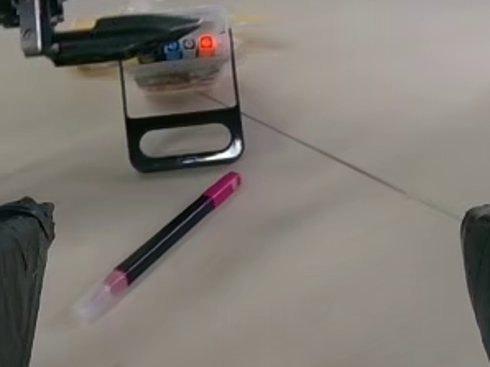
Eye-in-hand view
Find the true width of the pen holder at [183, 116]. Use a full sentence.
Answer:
Side to side, the width of the pen holder at [183, 116] is about 82 millimetres.
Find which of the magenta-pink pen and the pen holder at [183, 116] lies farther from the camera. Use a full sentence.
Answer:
Seen from the camera, of the magenta-pink pen and the pen holder at [183, 116] the further one is the pen holder.
